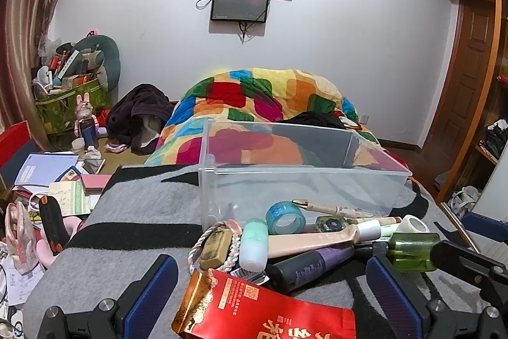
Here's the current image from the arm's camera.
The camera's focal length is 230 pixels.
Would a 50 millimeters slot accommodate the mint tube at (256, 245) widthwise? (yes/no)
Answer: yes
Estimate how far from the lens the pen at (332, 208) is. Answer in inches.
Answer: approximately 9.6 inches
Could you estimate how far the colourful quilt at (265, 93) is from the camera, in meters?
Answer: approximately 0.893 meters
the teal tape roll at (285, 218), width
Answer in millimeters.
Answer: approximately 39 millimeters
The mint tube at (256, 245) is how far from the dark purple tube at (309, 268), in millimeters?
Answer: approximately 48 millimeters
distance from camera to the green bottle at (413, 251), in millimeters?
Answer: approximately 183 millimeters
